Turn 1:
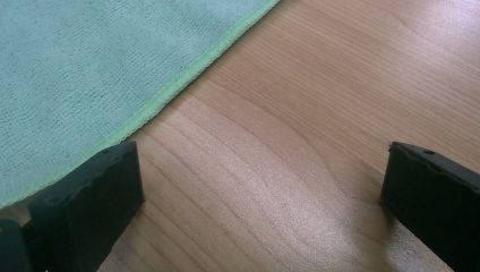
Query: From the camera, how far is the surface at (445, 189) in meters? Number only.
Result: 0.062
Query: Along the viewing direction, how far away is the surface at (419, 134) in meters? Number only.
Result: 0.108
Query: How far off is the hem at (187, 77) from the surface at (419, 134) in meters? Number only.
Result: 0.110
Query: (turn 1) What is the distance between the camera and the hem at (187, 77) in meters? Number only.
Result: 0.122
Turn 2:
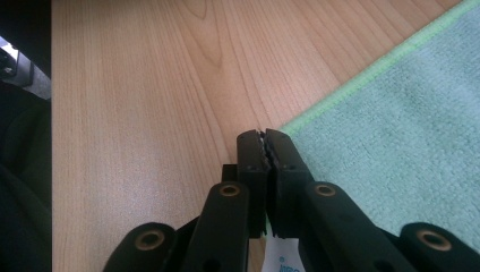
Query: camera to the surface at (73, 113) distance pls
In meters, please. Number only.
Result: 0.138
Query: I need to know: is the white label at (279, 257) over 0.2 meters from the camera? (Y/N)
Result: N
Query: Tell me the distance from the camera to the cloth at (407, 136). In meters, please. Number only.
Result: 0.112
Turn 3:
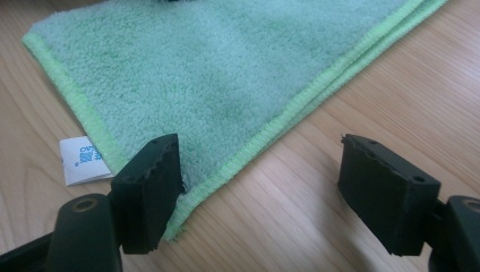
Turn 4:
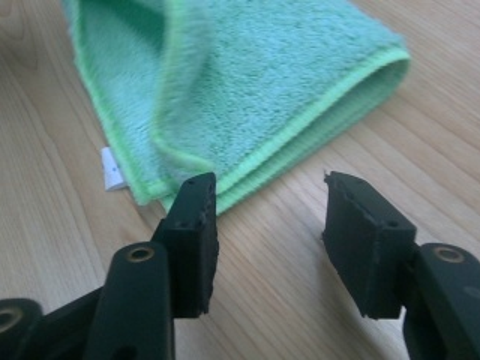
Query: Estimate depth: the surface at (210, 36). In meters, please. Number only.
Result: 0.144
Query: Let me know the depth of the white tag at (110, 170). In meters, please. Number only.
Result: 0.156
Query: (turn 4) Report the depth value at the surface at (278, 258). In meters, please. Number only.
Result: 0.122
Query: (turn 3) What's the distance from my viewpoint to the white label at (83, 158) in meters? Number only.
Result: 0.113
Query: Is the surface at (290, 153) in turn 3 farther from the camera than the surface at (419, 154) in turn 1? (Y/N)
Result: Y
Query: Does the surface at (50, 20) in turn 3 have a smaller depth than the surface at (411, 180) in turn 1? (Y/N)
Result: N
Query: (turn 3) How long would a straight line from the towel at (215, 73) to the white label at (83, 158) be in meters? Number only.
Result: 0.073
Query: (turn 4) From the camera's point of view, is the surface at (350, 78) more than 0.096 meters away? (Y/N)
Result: Y
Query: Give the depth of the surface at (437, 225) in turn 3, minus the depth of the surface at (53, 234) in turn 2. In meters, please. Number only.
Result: -0.053
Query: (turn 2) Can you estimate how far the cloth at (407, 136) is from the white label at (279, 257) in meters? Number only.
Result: 0.081
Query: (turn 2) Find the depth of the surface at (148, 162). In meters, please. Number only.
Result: 0.122
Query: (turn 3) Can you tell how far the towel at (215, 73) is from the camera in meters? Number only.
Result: 0.114
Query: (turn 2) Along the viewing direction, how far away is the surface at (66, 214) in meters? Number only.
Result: 0.116
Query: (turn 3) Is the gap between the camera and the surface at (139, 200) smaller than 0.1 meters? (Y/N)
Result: Y
